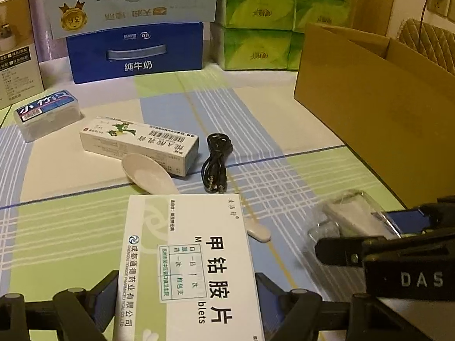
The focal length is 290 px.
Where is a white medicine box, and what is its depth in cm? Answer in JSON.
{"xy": [191, 266], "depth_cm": 14.5}
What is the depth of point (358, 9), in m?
0.641
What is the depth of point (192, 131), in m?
0.347
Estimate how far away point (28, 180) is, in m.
0.285
